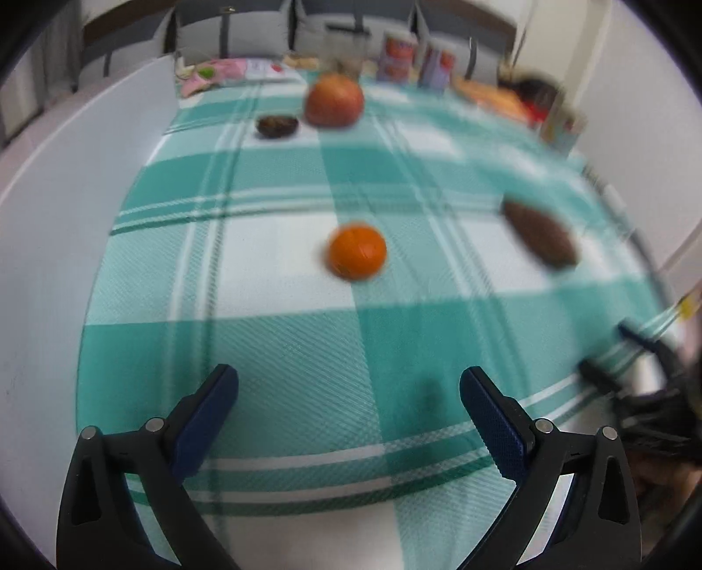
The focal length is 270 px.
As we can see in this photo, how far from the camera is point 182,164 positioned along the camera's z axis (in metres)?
0.20

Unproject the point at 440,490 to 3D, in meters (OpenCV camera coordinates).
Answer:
(0.044, 0.095, 0.097)

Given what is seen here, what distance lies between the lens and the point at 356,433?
0.362 feet

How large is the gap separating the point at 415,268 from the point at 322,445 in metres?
0.12

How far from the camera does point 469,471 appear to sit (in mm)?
103

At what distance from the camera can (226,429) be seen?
10.2cm

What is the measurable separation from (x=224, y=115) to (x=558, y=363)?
42.3cm

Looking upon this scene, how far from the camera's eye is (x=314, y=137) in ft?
0.79

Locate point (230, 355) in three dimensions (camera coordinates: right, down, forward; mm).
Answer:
(-58, 32, 122)

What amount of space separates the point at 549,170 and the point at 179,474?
53.7 cm

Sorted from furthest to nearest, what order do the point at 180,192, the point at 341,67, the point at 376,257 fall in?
1. the point at 341,67
2. the point at 180,192
3. the point at 376,257

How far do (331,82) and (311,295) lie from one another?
0.763 ft

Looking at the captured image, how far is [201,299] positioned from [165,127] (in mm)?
274

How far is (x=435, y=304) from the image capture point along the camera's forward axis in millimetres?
153

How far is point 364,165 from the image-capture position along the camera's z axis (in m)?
0.22

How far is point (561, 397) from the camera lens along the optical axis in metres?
0.13

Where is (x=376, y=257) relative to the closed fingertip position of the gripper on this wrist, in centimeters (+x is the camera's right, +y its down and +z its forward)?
(1.6, -5.2, 1.2)

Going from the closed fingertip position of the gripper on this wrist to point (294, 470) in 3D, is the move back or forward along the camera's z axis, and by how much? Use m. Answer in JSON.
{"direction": "back", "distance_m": 0.033}

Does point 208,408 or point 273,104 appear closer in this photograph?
point 208,408

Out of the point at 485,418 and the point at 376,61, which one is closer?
the point at 485,418

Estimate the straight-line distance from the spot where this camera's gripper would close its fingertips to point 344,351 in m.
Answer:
0.005

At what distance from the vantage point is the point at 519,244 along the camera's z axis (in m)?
0.20

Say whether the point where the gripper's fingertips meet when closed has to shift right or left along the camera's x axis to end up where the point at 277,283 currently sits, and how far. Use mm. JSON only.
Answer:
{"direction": "left", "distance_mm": 39}

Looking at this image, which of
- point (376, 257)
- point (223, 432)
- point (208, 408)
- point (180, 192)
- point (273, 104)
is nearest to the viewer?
point (208, 408)

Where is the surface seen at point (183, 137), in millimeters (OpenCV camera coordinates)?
(-187, -174, 230)

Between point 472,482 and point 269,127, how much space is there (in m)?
0.31

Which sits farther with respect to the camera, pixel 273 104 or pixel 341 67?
pixel 341 67
